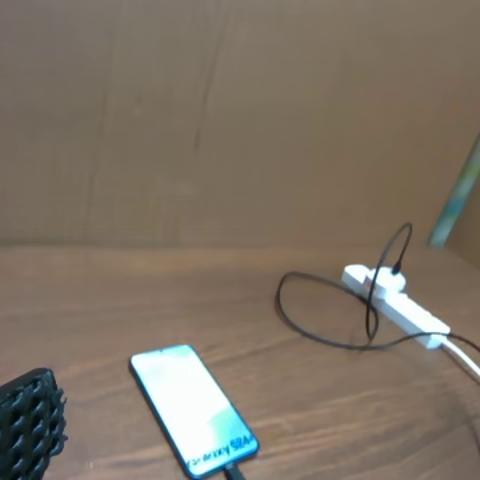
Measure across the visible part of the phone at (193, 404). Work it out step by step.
Real size ~ 7.0 cm
Endpoints: (160, 423), (220, 390)
Apparent size = sqrt((220 - 160)**2 + (423 - 390)**2) = 68 px
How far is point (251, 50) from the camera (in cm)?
63.9
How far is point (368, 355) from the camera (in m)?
0.604
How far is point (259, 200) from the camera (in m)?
0.782
